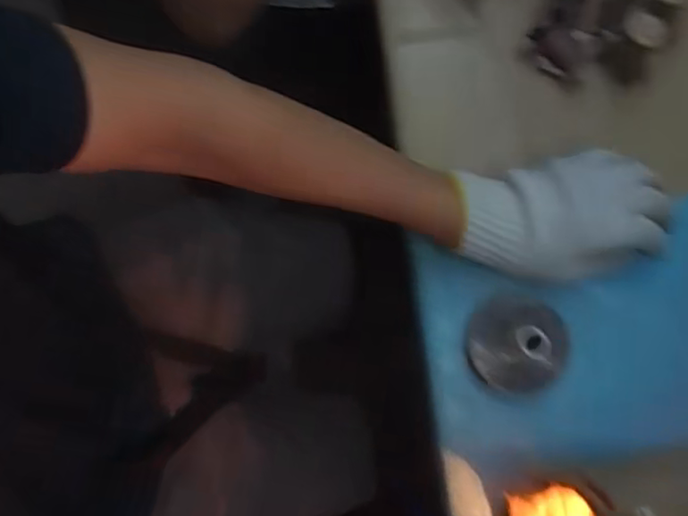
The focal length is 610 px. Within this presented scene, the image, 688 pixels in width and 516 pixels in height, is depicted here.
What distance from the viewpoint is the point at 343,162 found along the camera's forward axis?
42.2cm

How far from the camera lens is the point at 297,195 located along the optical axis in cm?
43.5

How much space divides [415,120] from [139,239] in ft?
1.029

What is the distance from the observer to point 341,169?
1.385 ft

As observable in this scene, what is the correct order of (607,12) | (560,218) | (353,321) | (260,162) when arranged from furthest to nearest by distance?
1. (353,321)
2. (607,12)
3. (560,218)
4. (260,162)

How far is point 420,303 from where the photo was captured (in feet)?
1.681

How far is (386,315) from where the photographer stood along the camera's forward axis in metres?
0.731

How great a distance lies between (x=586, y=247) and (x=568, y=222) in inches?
0.92

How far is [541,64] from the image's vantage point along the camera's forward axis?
0.521m

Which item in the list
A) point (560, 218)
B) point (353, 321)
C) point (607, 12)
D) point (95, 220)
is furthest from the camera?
point (353, 321)

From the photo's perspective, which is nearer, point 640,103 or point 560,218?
point 560,218

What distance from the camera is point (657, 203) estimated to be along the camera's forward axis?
0.475 meters

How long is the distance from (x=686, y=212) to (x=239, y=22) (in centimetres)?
41.8

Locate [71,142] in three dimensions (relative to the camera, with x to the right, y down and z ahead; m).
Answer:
(-0.139, -0.059, 0.310)

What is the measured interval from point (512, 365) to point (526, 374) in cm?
1.3

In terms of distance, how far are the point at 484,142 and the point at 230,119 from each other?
346 mm

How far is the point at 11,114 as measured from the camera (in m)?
0.285

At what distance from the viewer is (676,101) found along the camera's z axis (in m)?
0.562

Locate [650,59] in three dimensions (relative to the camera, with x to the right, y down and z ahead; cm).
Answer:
(26.2, -17.0, 52.1)

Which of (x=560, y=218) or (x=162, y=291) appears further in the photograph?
(x=162, y=291)

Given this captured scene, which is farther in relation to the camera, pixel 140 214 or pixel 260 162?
pixel 140 214

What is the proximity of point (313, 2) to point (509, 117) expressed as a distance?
26.3cm

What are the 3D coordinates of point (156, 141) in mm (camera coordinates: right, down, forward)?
(-114, -71, 373)
